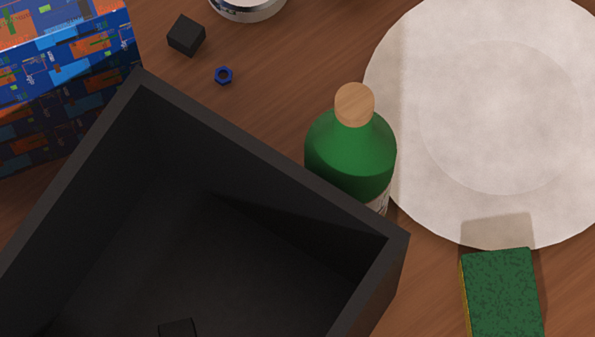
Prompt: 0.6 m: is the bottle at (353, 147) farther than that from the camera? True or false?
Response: True.

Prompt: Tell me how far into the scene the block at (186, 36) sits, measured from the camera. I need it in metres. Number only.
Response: 1.46

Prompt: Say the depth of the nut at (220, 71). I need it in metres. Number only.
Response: 1.47

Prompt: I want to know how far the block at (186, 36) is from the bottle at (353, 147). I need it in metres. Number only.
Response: 0.32

